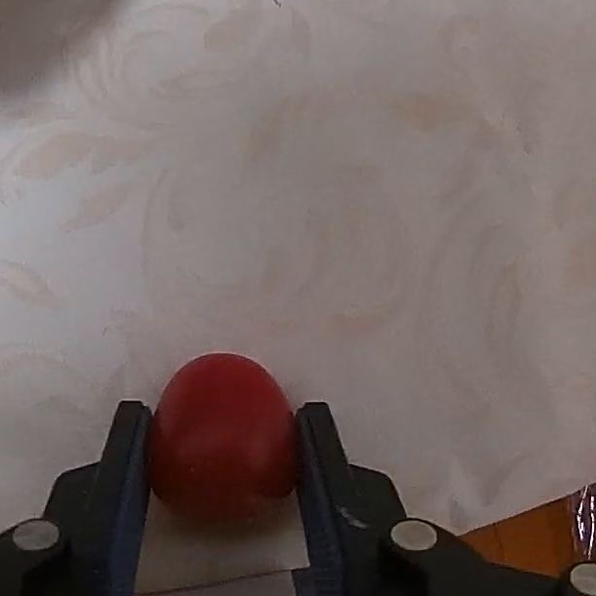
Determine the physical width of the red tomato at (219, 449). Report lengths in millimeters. 27mm
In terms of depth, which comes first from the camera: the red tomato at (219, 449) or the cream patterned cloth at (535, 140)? the red tomato
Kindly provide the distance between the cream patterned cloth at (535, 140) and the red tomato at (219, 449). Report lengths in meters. 0.115m
